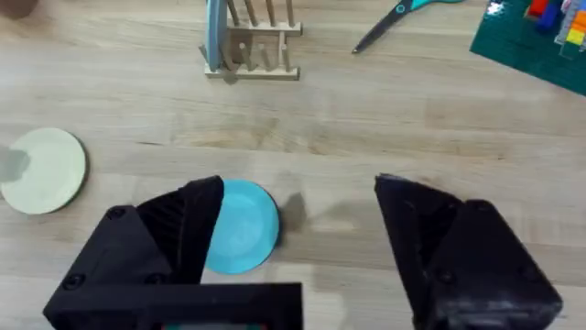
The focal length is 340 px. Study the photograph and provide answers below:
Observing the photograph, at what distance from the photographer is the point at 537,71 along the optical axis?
443mm

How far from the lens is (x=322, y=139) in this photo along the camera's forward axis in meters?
0.44

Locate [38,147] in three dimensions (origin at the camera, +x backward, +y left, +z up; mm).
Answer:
(-454, 351, 18)

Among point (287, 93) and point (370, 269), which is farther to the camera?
point (287, 93)

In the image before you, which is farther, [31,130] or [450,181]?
[31,130]

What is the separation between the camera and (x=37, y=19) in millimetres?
496

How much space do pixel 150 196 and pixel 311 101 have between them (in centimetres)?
24.5

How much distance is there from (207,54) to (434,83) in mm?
294

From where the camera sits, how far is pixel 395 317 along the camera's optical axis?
15.42 inches

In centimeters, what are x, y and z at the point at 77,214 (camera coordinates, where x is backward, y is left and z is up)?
(-43.4, 28.5, -7.1)

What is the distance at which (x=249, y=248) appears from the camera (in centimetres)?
40.8

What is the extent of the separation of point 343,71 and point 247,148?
0.17 metres

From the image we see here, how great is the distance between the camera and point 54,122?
0.46m

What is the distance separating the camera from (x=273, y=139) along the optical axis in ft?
1.45

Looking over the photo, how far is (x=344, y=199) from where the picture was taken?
422 millimetres

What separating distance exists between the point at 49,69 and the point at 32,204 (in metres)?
0.19

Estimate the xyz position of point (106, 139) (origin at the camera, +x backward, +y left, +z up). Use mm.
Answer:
(-453, 257, 28)

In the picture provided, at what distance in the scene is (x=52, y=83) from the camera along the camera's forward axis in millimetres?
474

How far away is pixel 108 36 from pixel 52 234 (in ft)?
0.93

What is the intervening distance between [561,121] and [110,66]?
61.3 cm
